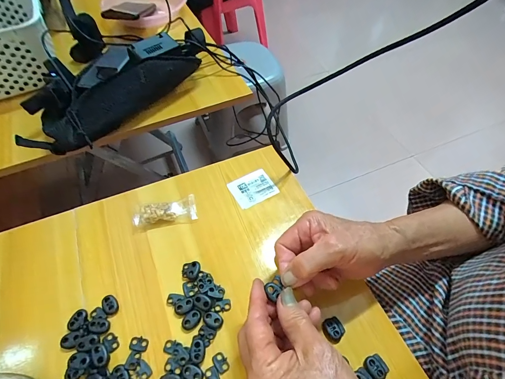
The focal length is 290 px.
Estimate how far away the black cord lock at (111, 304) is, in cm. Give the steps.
Edge pixels: (110, 294), (110, 315)
True span ≈ 2.2 cm
Span in pixels = 315 - 294 = 21 px
Depth = focal length · true span / span in pixels = 290 · 2.2 / 21 = 30.4 cm
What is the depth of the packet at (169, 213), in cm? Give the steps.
Edge pixels: (132, 219), (196, 206)
True span ≈ 8.4 cm
Span in pixels = √((196 - 132)² + (219 - 206)²) = 65 px
Depth = focal length · true span / span in pixels = 290 · 8.4 / 65 = 37.5 cm
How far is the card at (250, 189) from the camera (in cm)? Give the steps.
Edge pixels: (234, 198), (271, 180)
True span ≈ 5.9 cm
Span in pixels = √((271 - 234)² + (198 - 180)²) = 41 px
Depth = focal length · true span / span in pixels = 290 · 5.9 / 41 = 41.7 cm
